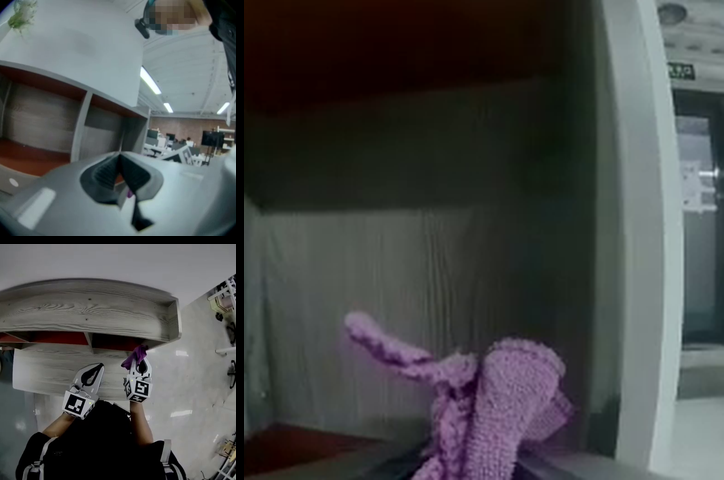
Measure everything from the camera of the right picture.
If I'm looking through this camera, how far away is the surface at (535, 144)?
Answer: 225 mm.
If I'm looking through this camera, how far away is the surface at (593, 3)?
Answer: 101 mm.
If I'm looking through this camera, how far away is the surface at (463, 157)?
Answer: 232 mm.
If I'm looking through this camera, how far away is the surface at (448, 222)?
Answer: 233 mm.
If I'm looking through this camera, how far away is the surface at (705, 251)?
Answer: 2689 mm.
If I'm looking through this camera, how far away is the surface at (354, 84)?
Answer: 220 mm.
